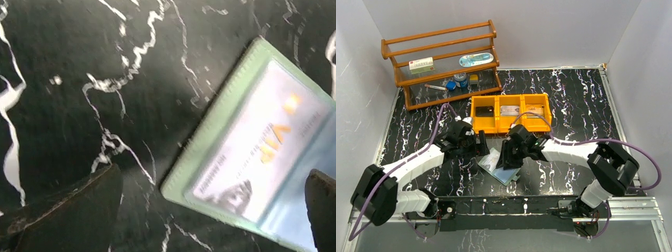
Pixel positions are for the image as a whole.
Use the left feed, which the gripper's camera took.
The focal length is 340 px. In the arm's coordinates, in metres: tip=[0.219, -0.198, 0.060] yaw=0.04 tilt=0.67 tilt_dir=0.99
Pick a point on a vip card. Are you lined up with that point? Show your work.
Vip card: pixel (247, 154)
Where the gripper would land, going straight down: (177, 140)
Gap right in the picture: about 0.042 m
Gap up in the picture: about -0.014 m
Picture right, in the arm's axes = (cos(yaw), sin(yaw)) = (cos(0.04), sin(0.04)) = (0.999, 0.040)
Picture up, in the arm's axes = (-sin(yaw), cos(yaw)) = (-0.040, 0.999)
Move = gap right * picture right + gap up * picture up = 0.042 * (0.999, 0.040) + (-0.014) * (-0.040, 0.999) = (0.043, -0.012) m
New position = tip + move = (0.219, -0.198) + (0.043, -0.012) = (0.262, -0.210) m
Length of the move = sqrt(0.043^2 + (-0.012)^2) = 0.045 m
Lined up (within 0.02 m)? 0.045 >= 0.02, so no
